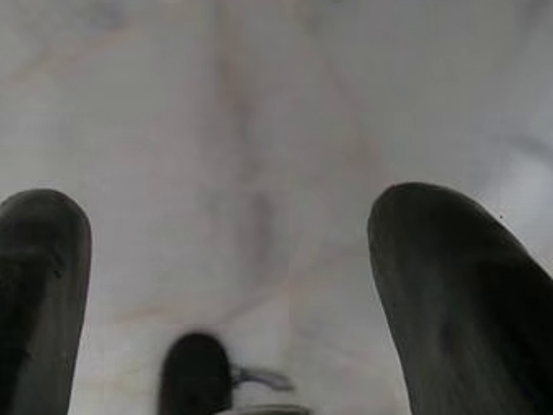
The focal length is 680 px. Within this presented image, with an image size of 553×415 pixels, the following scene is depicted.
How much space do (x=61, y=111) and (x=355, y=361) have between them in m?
0.381

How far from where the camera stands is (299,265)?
2.239ft

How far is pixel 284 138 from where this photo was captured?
69.3 centimetres

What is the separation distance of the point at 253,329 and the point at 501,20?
0.469m

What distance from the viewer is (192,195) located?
0.667 metres

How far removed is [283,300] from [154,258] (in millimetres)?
133

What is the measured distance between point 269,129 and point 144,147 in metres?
0.129

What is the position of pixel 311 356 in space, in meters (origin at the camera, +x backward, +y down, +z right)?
(-0.676, 0.145, 0.032)

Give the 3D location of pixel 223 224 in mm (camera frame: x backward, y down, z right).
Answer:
(-671, 16, -53)

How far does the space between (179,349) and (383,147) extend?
0.293 meters

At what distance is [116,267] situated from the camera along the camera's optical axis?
64.6cm

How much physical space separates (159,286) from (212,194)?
10.5cm

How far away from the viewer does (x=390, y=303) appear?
0.104 meters

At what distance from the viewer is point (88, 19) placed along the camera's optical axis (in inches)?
26.15

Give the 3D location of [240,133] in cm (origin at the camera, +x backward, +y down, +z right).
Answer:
(-68.3, -7.5, -3.8)

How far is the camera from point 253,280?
0.671m

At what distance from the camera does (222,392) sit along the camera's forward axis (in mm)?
650

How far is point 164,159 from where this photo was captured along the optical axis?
2.182 feet
